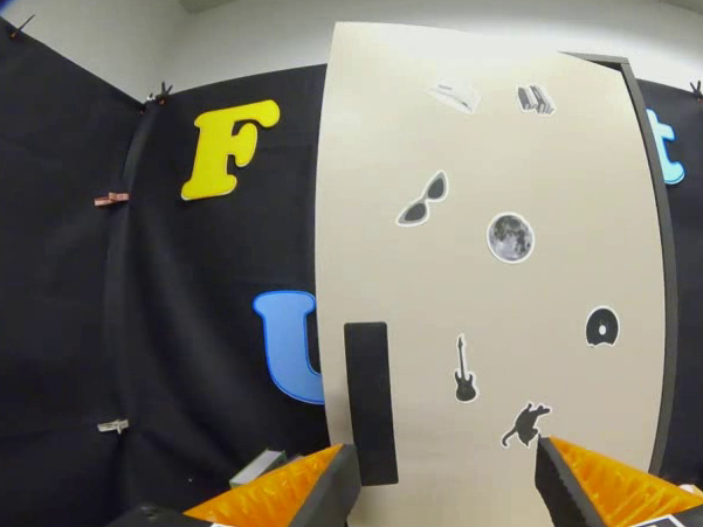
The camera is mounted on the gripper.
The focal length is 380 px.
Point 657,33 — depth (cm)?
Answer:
77.1 centimetres.
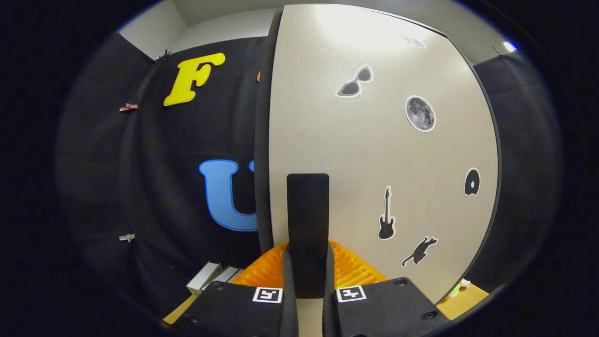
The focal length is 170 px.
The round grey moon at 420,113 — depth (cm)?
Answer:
14.6 centimetres.
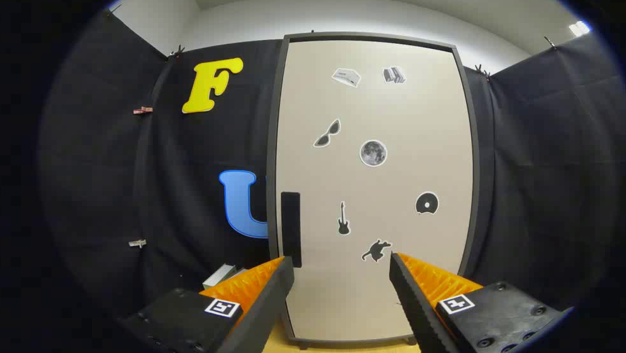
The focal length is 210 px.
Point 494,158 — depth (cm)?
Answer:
76.6 centimetres.
